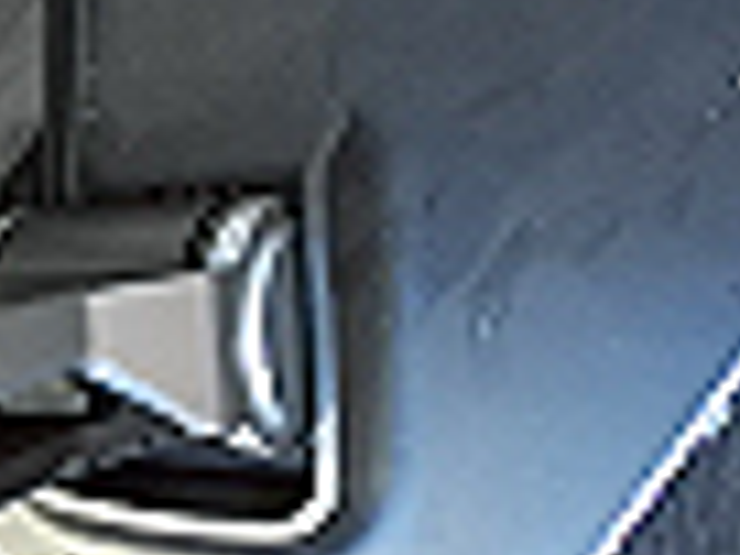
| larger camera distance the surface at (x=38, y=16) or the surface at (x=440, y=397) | the surface at (x=38, y=16) |
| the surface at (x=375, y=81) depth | 515 mm |
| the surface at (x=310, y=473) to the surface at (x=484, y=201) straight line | 181 mm |
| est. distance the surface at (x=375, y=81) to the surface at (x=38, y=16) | 232 mm |
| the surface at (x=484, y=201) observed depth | 499 mm |
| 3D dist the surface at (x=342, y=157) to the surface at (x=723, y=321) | 197 mm |
